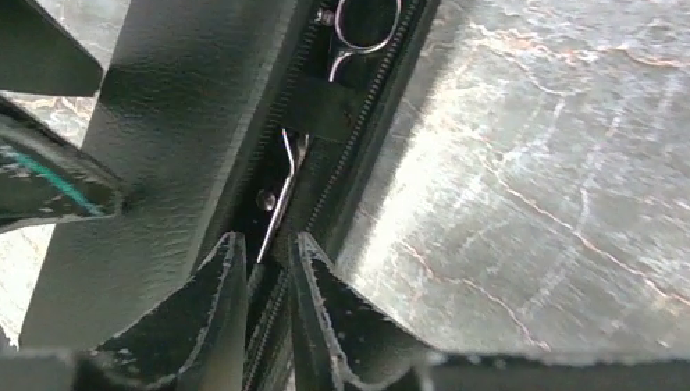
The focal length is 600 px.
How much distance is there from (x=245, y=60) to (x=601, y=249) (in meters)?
0.111

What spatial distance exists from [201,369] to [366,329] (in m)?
0.028

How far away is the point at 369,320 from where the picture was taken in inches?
3.59

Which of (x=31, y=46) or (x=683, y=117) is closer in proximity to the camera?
(x=683, y=117)

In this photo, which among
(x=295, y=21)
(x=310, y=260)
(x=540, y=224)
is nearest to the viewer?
(x=310, y=260)

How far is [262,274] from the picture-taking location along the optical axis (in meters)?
0.203

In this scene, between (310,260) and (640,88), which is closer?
(310,260)

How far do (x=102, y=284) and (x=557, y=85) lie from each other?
6.16 inches

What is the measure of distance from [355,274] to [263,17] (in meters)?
0.089

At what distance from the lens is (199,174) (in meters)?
0.171

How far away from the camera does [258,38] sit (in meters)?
0.161

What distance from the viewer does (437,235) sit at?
19.2 centimetres

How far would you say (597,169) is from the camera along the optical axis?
175mm

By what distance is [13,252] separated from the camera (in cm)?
26.9

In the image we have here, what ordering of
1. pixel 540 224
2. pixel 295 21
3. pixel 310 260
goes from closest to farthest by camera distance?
pixel 310 260 < pixel 295 21 < pixel 540 224

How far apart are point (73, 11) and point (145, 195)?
121 millimetres

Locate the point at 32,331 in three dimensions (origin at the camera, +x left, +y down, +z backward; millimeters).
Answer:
(122, 53, -222)

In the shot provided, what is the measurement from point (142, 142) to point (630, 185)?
0.474 feet

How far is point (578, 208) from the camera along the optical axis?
177 millimetres

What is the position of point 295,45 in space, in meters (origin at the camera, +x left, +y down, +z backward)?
(0.013, -0.040, -0.157)

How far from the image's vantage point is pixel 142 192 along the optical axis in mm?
187

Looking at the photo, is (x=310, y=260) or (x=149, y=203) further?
(x=149, y=203)

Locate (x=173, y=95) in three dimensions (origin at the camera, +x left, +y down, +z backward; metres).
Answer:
(0.054, -0.031, -0.182)
